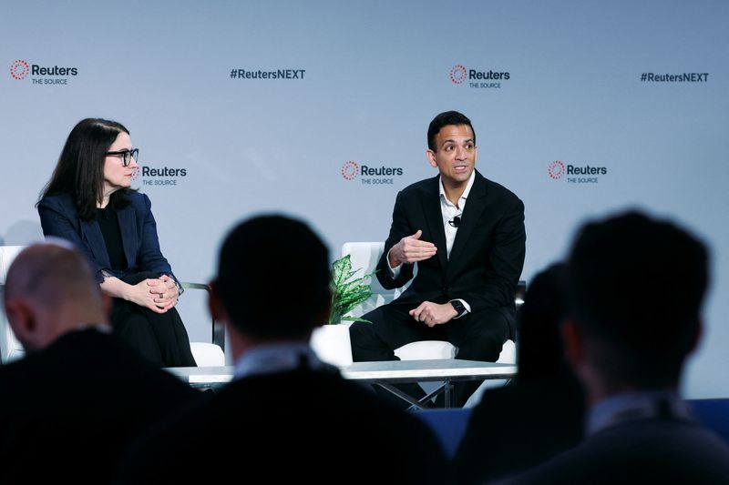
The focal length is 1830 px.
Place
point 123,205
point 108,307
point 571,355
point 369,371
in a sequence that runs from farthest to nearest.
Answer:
point 123,205 > point 369,371 > point 108,307 > point 571,355

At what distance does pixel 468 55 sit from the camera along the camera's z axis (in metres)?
11.9

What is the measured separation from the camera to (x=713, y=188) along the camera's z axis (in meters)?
12.3

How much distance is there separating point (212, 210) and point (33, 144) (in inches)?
47.7

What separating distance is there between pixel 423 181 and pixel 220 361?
1.74 metres

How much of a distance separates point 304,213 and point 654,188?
2.41m

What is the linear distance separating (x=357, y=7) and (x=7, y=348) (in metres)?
4.57

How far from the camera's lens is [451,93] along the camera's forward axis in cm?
1179

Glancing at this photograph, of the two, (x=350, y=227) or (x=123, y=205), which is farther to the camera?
(x=350, y=227)

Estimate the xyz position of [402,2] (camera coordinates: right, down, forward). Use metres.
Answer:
(0.24, -1.55, 11.76)

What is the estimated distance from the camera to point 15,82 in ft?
35.5

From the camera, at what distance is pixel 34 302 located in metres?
2.61

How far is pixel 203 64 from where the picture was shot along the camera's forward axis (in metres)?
11.3

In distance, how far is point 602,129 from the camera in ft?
39.8

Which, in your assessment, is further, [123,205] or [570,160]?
[570,160]

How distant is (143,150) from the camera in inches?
441

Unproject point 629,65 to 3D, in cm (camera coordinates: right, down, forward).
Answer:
(175, -118, 1211)

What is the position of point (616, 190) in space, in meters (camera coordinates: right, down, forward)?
(1.67, -0.34, 12.14)

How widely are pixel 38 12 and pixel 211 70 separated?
3.73 ft

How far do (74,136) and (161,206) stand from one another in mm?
2811

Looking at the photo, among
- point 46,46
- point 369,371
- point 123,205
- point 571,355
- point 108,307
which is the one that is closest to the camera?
point 571,355

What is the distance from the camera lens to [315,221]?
38.0 ft
